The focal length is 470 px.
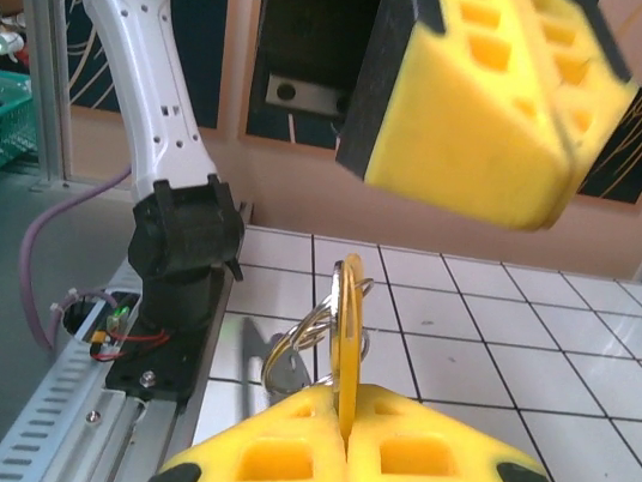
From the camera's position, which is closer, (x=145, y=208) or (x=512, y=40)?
(x=512, y=40)

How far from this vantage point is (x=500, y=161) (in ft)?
0.27

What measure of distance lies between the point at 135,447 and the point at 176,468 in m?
0.34

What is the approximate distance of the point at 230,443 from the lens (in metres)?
0.07

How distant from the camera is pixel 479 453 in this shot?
0.06 meters

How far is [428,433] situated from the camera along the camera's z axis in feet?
0.23

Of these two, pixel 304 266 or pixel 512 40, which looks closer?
pixel 512 40

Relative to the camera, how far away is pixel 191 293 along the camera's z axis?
433 mm

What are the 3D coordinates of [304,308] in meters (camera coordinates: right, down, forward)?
(-0.018, 0.077, 0.542)

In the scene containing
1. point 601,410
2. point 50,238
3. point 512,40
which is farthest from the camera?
point 50,238

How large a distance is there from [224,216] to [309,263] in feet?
0.78

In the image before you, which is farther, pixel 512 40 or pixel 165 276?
pixel 165 276

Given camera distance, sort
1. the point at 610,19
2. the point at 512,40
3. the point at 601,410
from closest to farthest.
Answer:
the point at 512,40 < the point at 601,410 < the point at 610,19

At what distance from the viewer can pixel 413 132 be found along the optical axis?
0.09 meters

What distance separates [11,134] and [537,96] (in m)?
0.80

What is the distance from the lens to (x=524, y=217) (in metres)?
0.08

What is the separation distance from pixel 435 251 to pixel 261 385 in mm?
430

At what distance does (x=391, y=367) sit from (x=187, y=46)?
0.50m

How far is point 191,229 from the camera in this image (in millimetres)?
390

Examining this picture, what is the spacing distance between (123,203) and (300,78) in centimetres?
61.0

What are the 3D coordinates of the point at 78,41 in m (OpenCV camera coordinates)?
(-0.332, -0.273, 0.651)

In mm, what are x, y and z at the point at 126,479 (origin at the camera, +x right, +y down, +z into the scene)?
(-135, 165, 331)

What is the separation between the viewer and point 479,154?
83mm
